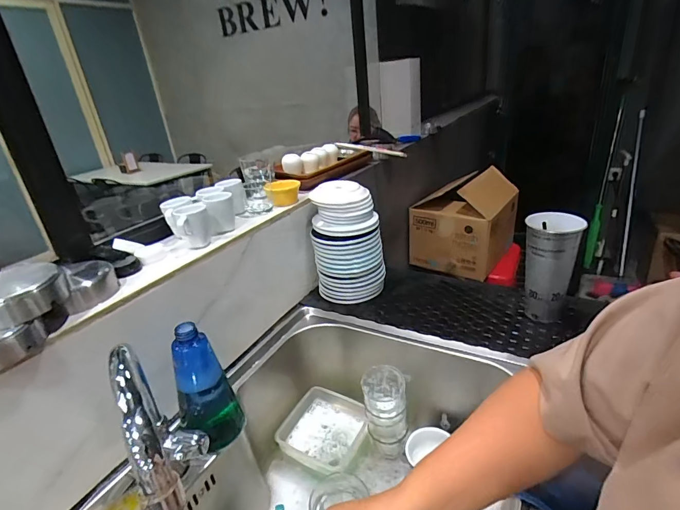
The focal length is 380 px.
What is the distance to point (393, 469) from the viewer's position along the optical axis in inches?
26.66

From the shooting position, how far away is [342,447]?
675 mm

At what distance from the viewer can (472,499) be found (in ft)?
1.161

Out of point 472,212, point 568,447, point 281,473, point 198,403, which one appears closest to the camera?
point 568,447

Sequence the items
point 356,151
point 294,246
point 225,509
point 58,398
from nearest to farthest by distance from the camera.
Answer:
point 58,398
point 225,509
point 294,246
point 356,151

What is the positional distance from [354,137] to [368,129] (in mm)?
818

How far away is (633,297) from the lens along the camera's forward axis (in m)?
0.343

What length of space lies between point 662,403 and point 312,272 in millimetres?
653

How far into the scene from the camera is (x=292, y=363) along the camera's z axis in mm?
750

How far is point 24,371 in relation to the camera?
396mm

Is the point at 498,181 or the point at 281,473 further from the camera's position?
the point at 498,181

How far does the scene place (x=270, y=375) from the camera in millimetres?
734

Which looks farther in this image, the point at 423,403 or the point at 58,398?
the point at 423,403

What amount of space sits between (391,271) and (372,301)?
0.386ft

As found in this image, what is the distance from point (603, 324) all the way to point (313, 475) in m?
0.520

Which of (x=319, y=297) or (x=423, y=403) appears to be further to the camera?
(x=319, y=297)

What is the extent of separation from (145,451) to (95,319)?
0.279 meters

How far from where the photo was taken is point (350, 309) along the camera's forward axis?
2.512 feet

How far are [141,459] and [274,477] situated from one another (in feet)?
1.693

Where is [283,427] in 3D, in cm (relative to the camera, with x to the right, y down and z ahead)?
(-10.5, 32.0, 70.6)

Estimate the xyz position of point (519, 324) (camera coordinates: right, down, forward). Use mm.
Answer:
(313, 121, 667)

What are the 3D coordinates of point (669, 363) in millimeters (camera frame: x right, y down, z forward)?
(208, 69, 241)

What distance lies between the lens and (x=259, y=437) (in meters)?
0.706
